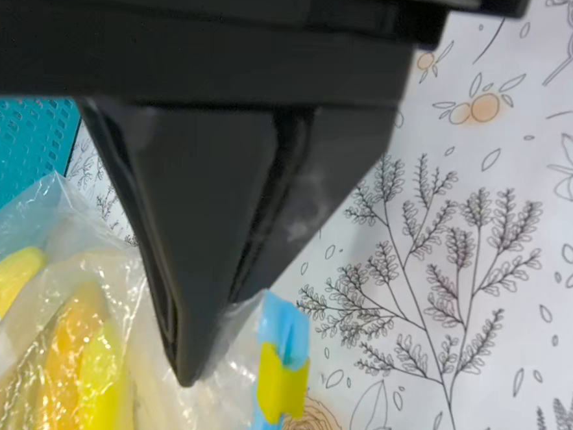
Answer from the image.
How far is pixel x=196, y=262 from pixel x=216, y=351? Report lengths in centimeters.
3 centimeters
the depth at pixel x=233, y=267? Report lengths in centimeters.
8 centimeters
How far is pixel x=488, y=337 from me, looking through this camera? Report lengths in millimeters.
161 millimeters
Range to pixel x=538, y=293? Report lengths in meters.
0.16 meters
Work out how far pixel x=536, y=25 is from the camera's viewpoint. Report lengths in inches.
8 inches
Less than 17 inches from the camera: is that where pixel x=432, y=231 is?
yes
